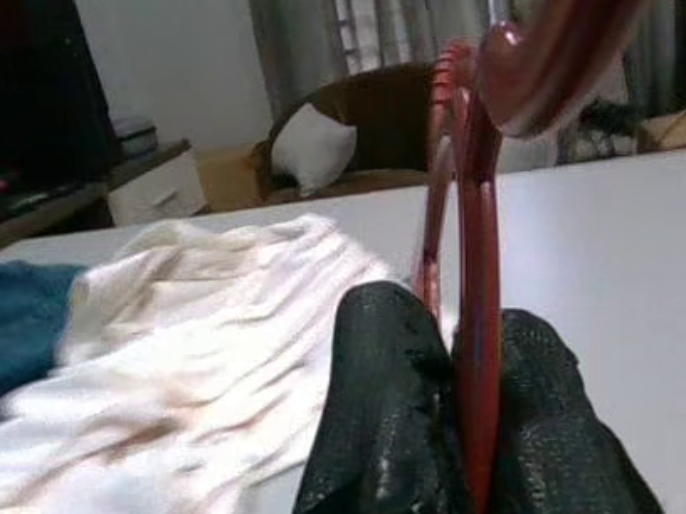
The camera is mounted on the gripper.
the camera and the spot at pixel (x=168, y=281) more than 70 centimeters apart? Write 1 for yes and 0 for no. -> 0
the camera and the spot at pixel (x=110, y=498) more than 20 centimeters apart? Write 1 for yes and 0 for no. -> 1
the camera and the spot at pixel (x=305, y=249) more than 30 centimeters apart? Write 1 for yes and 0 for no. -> 1
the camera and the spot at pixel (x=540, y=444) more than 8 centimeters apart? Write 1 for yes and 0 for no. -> 0
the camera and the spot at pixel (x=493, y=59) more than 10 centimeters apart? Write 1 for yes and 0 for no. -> 0
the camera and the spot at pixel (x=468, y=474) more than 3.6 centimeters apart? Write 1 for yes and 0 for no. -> 1
